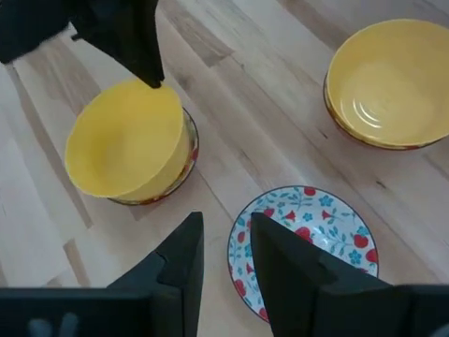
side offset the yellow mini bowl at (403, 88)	right: 197 millimetres
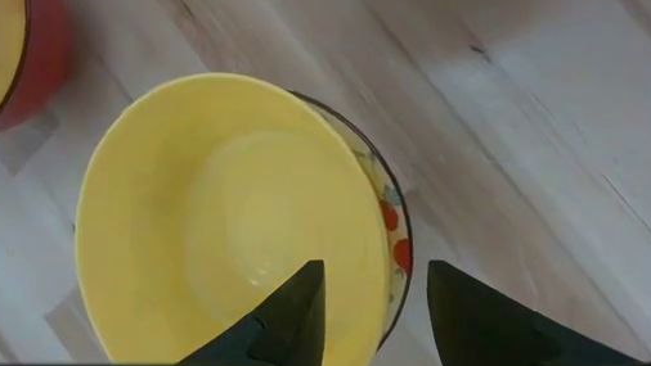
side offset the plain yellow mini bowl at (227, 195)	left: 58 millimetres
